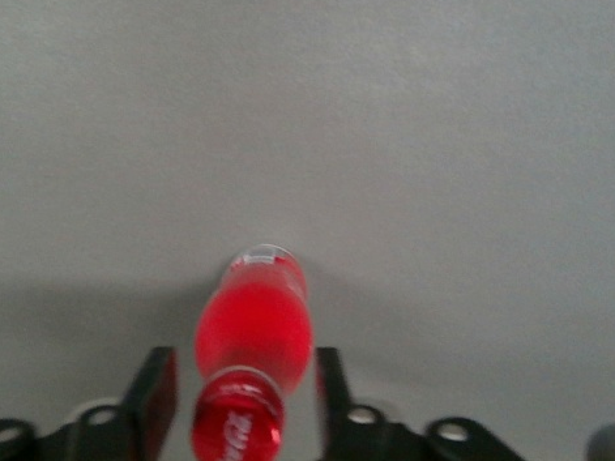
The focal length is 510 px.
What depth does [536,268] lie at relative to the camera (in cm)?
34.2

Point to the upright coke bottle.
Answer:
(252, 363)

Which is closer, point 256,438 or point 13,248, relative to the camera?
point 256,438

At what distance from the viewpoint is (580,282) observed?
34.5cm

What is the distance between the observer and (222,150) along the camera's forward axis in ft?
1.045

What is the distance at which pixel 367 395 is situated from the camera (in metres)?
0.348

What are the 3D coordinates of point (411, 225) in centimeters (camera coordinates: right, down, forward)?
(6.7, -0.4, 33.3)

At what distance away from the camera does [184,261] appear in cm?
32.8

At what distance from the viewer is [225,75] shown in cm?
31.2

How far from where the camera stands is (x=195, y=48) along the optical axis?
1.011ft

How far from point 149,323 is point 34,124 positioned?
0.150 m

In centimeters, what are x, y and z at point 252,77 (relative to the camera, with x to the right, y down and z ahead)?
(-3.5, -9.7, 31.3)

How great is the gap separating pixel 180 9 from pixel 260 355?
8.97 inches

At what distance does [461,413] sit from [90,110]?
0.317 m

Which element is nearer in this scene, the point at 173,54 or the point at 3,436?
the point at 3,436

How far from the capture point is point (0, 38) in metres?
0.300

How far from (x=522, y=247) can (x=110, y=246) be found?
27.0 centimetres

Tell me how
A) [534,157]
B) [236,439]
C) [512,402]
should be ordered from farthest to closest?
[512,402], [534,157], [236,439]
